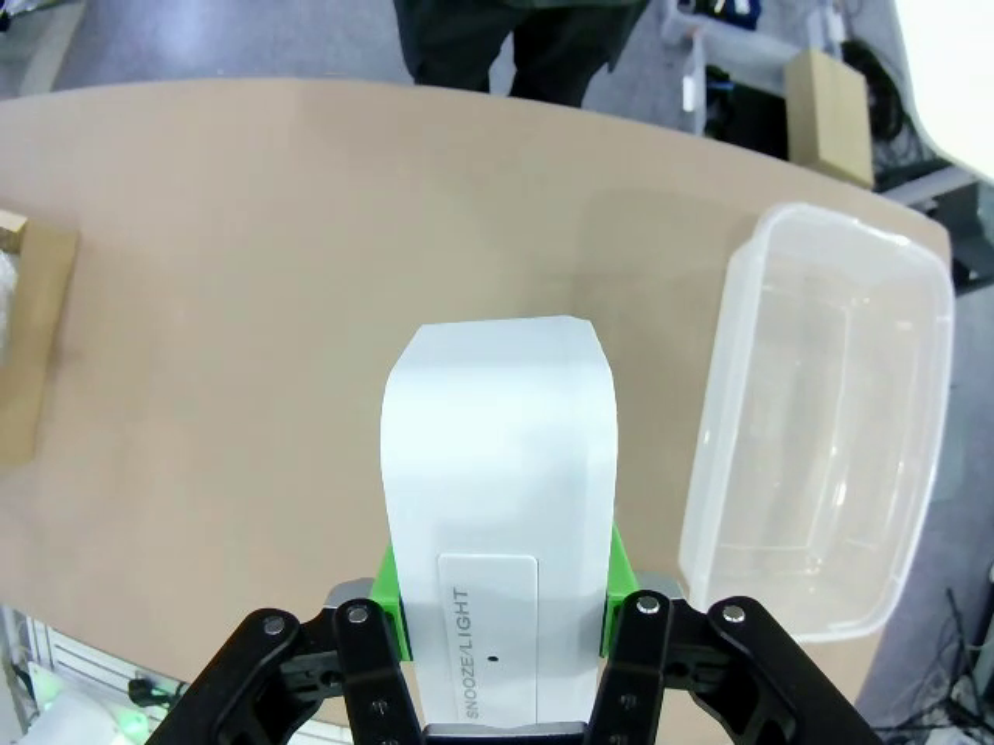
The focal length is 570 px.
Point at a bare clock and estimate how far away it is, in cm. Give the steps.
Location: (499, 514)
Edges: (389, 522), (612, 522)
Size in the image = 612 - 389 = 223 px
True size ≈ 4.3 cm
Depth = focal length · true size / size in the image = 570 · 4.3 / 223 = 11.0 cm
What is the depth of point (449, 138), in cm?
44.8
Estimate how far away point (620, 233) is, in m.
0.46
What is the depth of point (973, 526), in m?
1.44
